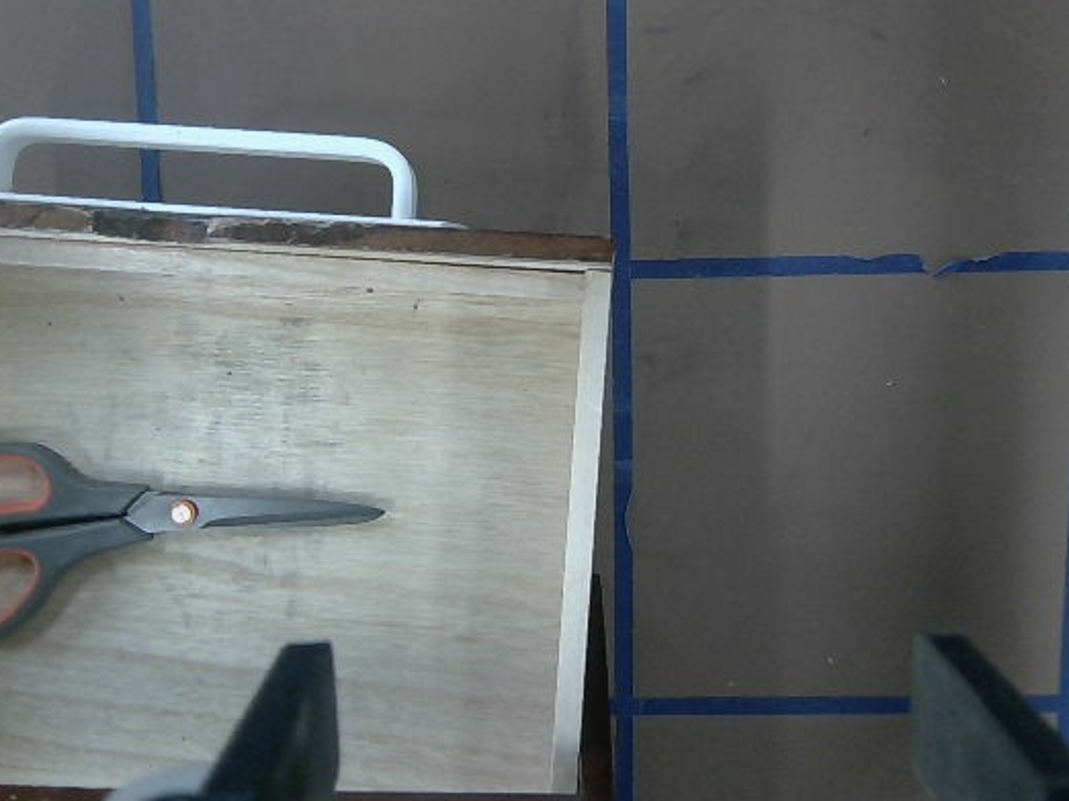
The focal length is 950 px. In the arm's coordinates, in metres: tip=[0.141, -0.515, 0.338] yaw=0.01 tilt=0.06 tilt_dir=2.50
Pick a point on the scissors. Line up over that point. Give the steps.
Scissors: at (39, 515)
Spot straight below the gripper: (605, 435)
Offset right in the image ~ -0.222 m
Offset up in the image ~ -0.031 m
Image right, in the arm's axes = (cos(yaw), sin(yaw)) = (cos(0.01), sin(0.01)) = (1.000, 0.010)
Image up, in the arm's axes = (-sin(yaw), cos(yaw)) = (-0.010, 1.000)
Move = offset right * image right + offset up * image up = -0.222 * (1.000, 0.010) + (-0.031) * (-0.010, 1.000) = (-0.222, -0.033) m
Target = tip + move = (0.141, -0.515) + (-0.222, -0.033) = (-0.081, -0.548) m
Distance to move = sqrt((-0.222)**2 + (-0.033)**2) = 0.224 m
Already lined up (within 0.02 m)? 0.224 >= 0.02, so no
